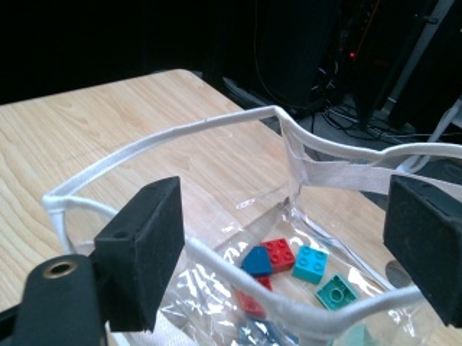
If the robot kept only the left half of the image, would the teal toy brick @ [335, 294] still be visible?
no
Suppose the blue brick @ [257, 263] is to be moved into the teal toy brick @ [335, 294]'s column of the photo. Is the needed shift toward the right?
yes
